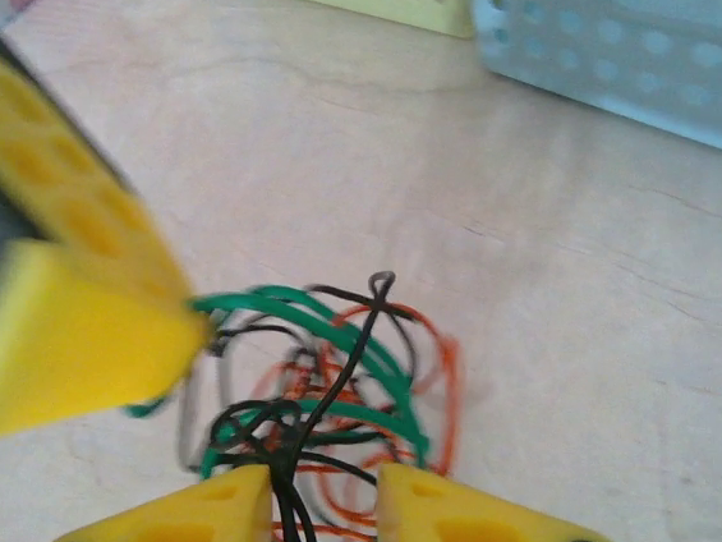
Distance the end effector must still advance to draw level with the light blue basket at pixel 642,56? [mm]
Roughly 110 mm.
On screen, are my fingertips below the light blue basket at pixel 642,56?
Yes.
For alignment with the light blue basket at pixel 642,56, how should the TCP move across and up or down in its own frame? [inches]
Move 4.0 in to the right and 2.9 in up.
